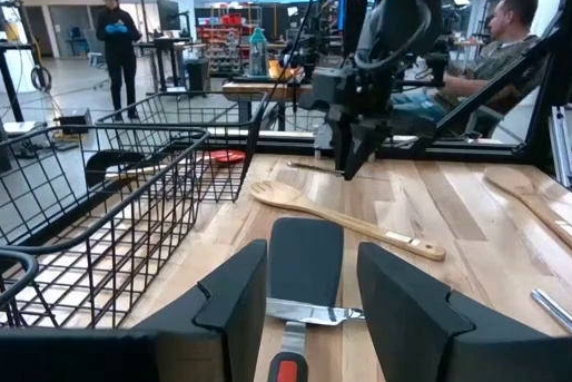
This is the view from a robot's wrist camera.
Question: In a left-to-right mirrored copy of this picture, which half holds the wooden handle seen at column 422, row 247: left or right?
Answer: Left.

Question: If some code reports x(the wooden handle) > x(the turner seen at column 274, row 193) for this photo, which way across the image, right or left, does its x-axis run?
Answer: Right.

